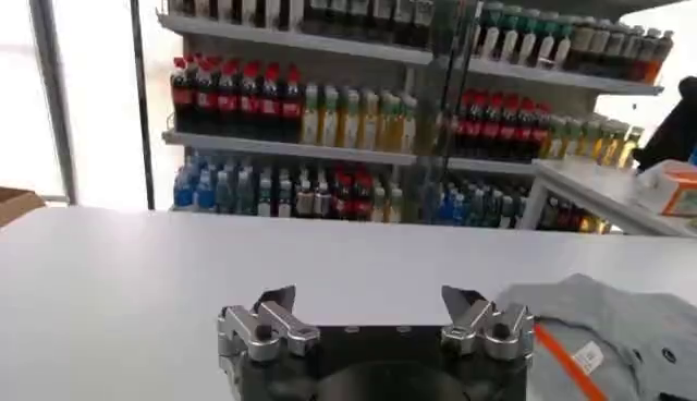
distance camera the spot at pixel <197, 83>
Spell it out.
Answer:
one hundred seventeen centimetres
Judging from the image, how far is the spot at pixel <367, 294> from the spot at pixel <51, 359>? Spell it out.
Answer:
twenty-nine centimetres
Quick one: the spot at pixel <51, 359> or the spot at pixel <339, 208>, which is farther out from the camera?
Answer:
the spot at pixel <339, 208>
Tell me the distance from the camera to the spot at pixel <611, 146>. Spell it out.
Answer:
one hundred forty-seven centimetres
Estimate the true distance between the spot at pixel <339, 208> and the spot at pixel <200, 349>. Spell it out.
Answer:
one hundred nine centimetres
